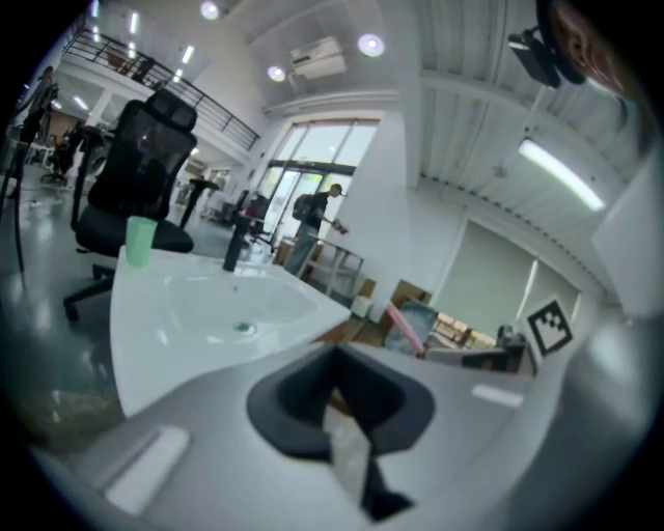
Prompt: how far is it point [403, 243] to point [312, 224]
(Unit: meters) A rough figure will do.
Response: 1.6

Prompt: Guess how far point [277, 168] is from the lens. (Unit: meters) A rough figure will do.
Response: 4.6

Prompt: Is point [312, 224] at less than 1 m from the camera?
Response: No.

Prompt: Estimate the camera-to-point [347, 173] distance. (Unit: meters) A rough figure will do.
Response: 3.5

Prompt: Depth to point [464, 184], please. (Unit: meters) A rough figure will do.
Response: 2.0

